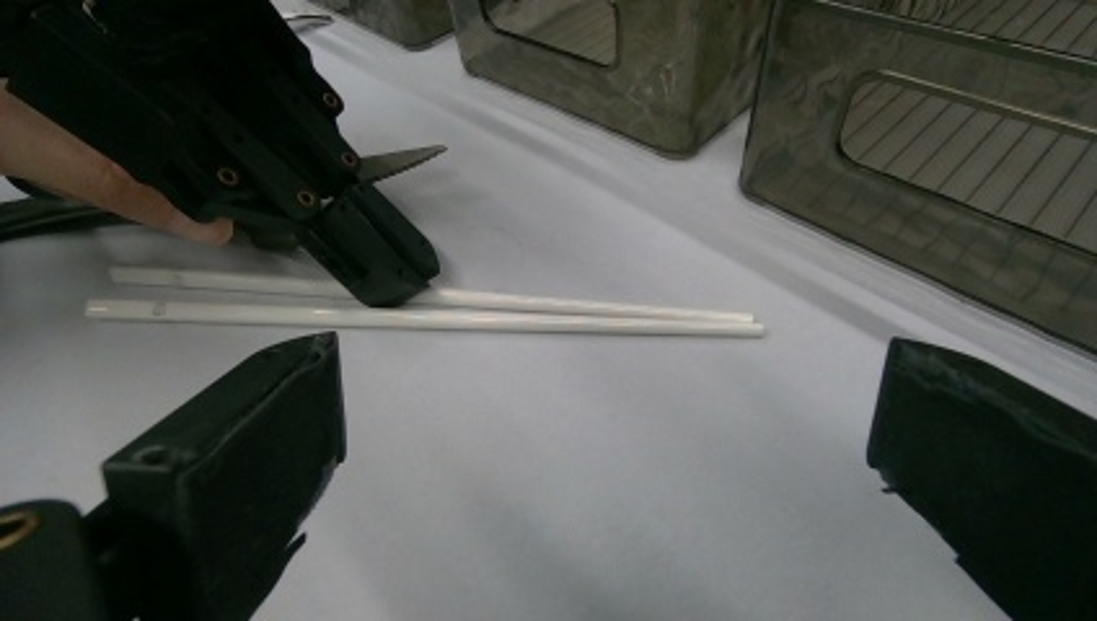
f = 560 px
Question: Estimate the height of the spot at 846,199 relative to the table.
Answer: ~0.7 inches

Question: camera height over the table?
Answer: ~5.9 inches

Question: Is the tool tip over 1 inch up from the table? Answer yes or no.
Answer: Yes

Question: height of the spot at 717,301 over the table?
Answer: ~0.0 inches

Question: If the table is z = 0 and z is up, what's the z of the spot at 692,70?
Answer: ~1.5 inches

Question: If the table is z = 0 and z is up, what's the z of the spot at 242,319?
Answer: ~0.0 inches

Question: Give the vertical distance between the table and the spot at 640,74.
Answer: ~1.3 inches

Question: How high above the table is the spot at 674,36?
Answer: ~2.1 inches

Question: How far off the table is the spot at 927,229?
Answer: ~0.8 inches

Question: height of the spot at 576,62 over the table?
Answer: ~1.2 inches

